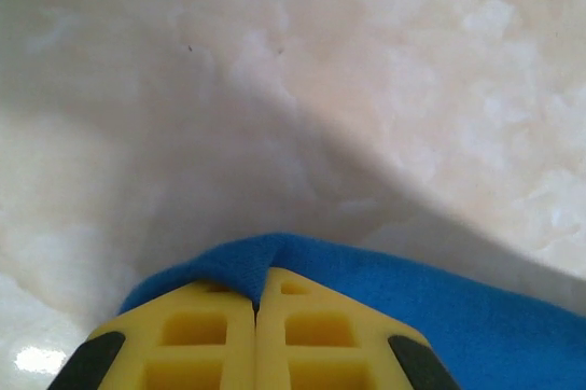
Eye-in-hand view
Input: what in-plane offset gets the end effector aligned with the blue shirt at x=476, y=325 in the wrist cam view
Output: Right: 8.3 cm, down: 6.3 cm
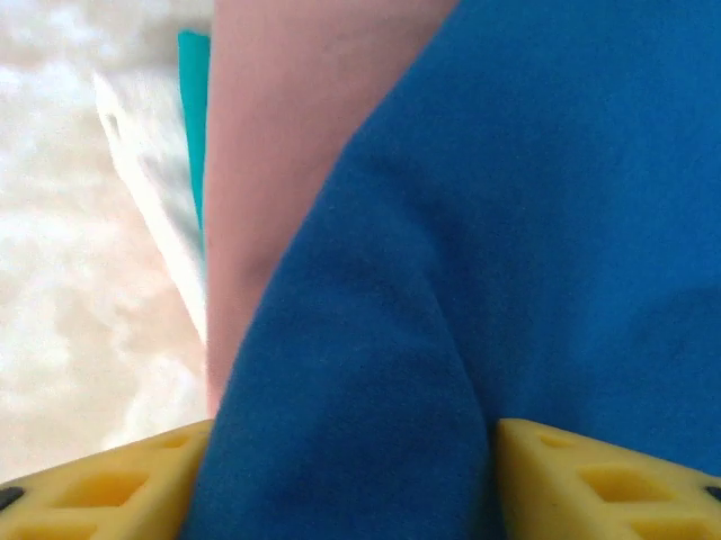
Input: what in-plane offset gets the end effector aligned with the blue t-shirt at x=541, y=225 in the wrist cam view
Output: Right: 3.9 cm, up: 4.0 cm
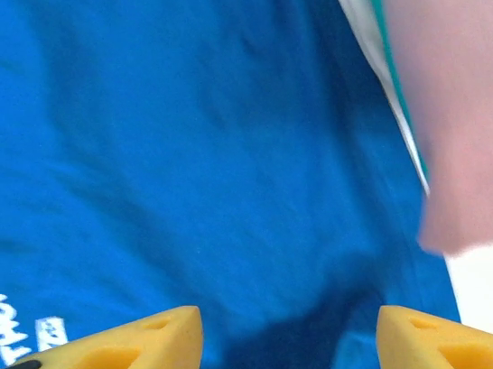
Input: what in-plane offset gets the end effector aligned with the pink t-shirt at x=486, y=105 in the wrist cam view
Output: Right: 6.1 cm, up: 4.8 cm
